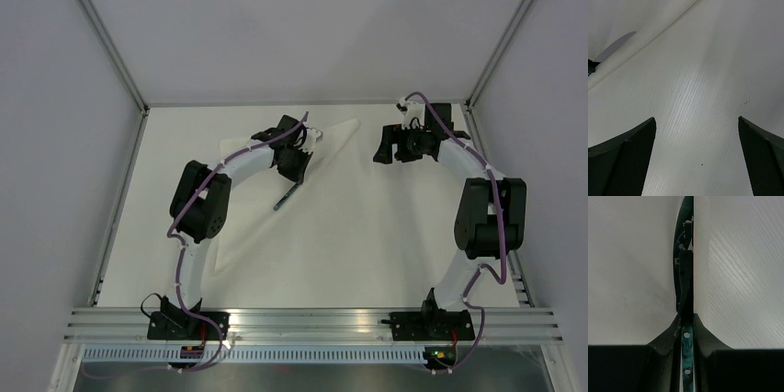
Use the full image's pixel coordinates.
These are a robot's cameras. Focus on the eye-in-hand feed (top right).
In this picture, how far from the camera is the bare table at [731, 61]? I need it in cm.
Roughly 22.7 cm from the viewpoint.

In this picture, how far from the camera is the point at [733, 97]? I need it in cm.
Roughly 23.0 cm from the viewpoint.

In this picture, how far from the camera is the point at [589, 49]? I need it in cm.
Roughly 33.8 cm from the viewpoint.

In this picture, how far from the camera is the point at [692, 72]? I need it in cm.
Roughly 25.3 cm from the viewpoint.

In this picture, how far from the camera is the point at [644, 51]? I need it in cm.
Roughly 28.6 cm from the viewpoint.

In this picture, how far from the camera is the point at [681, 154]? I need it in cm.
Roughly 27.3 cm from the viewpoint.

